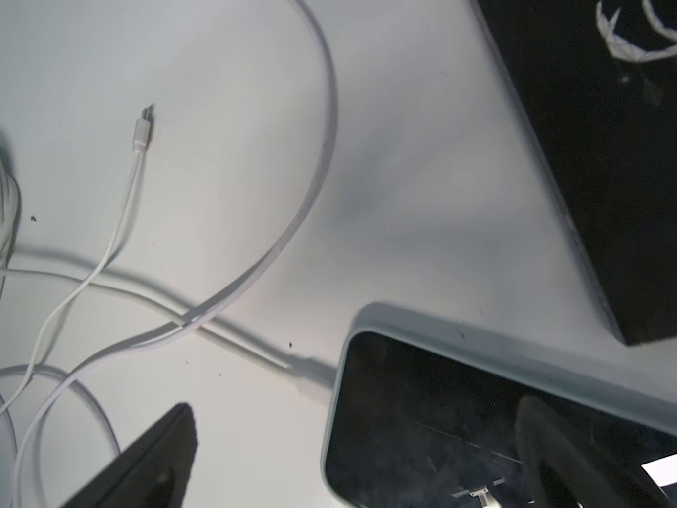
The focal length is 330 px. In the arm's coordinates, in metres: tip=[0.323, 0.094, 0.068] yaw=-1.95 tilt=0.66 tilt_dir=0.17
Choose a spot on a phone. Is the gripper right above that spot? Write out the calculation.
Phone: pixel (431, 404)
Spot straight below the gripper: (393, 358)
Error right in the image ≈ 0.016 m
Error up in the image ≈ -0.016 m
Image right, in the arm's axes = (cos(yaw), sin(yaw)) = (cos(-1.95), sin(-1.95)) = (-0.370, -0.929)
Image up, in the arm's axes = (-sin(yaw), cos(yaw)) = (0.929, -0.370)
Move = error right × image right + error up × image up = 0.016 × (-0.370, -0.929) + (-0.016) × (0.929, -0.370) = (-0.021, -0.009) m
New position = tip + move = (0.323, 0.094) + (-0.021, -0.009) = (0.302, 0.085) m
Distance to move = √((-0.021)² + (-0.009)²) = 0.023 m
Lined up (within 0.02 m)? 0.023 ≥ 0.02, so no
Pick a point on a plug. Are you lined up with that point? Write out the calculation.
Plug: pixel (309, 372)
Spot straight below the gripper: (393, 358)
Error right in the image ≈ -0.043 m
Error up in the image ≈ -0.013 m
Image right, in the arm's axes = (cos(yaw), sin(yaw)) = (cos(-1.95), sin(-1.95)) = (-0.370, -0.929)
Image up, in the arm's axes = (-sin(yaw), cos(yaw)) = (0.929, -0.370)
Move = error right × image right + error up × image up = -0.043 × (-0.370, -0.929) + (-0.013) × (0.929, -0.370) = (0.004, 0.045) m
New position = tip + move = (0.323, 0.094) + (0.004, 0.045) = (0.327, 0.139) m
Distance to move = √(0.004² + 0.045²) = 0.045 m
Lined up (within 0.02 m)? 0.045 ≥ 0.02, so no
